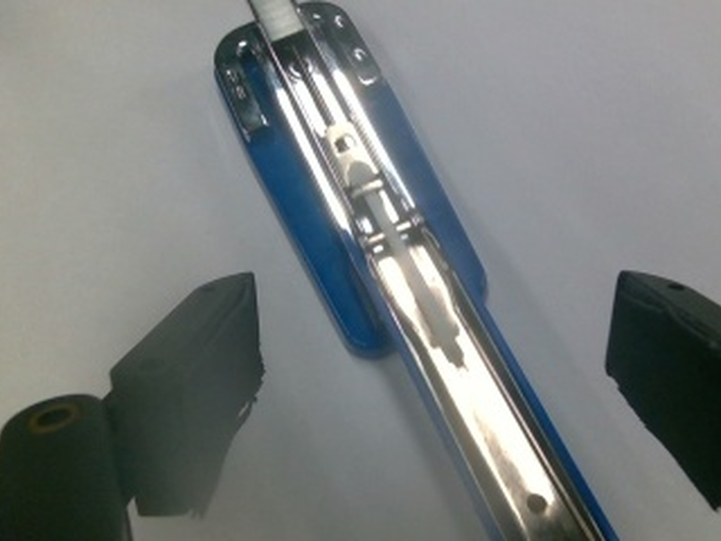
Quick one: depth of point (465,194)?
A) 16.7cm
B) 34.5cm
A
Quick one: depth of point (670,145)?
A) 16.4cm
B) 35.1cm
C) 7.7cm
A
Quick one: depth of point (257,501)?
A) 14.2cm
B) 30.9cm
A
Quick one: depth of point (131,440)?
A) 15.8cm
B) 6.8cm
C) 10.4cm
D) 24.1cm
B
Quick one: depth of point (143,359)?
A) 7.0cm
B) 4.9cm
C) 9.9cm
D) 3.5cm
A
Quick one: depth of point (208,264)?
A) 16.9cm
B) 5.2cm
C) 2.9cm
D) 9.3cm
A
